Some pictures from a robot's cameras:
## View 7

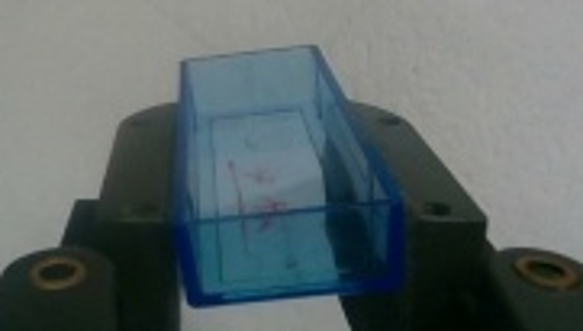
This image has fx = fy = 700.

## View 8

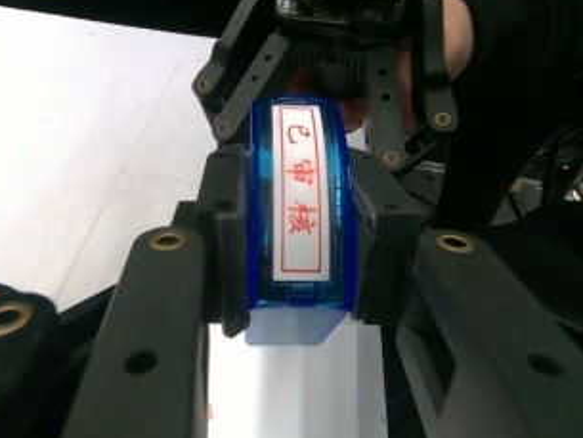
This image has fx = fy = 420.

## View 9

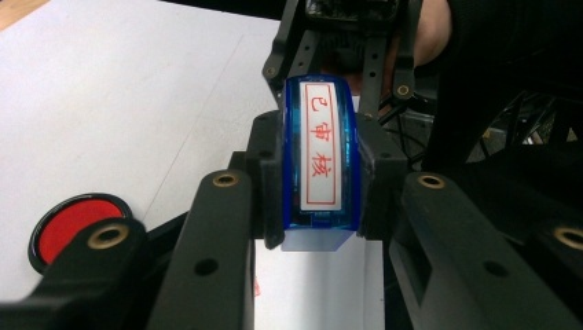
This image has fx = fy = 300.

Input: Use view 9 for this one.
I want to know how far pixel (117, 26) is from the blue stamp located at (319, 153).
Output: approx. 458 millimetres
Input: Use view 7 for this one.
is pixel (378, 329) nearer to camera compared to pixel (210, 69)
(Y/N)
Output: Y
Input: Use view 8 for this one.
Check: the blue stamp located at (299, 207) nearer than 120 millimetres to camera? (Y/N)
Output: Y
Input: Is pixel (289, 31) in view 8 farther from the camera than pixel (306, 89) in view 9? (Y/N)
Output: Y
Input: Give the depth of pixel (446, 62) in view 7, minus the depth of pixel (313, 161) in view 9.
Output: 117 millimetres
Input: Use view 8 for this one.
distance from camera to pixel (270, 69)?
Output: approx. 161 millimetres
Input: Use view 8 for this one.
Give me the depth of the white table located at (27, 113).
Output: approx. 347 millimetres
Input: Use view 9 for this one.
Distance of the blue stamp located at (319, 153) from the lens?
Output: approx. 97 millimetres
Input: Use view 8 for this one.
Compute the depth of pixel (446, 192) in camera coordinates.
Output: approx. 452 millimetres
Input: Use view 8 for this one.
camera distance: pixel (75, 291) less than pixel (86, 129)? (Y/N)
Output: Y
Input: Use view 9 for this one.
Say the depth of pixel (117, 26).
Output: approx. 422 millimetres
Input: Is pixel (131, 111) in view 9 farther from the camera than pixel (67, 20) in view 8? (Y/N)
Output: N
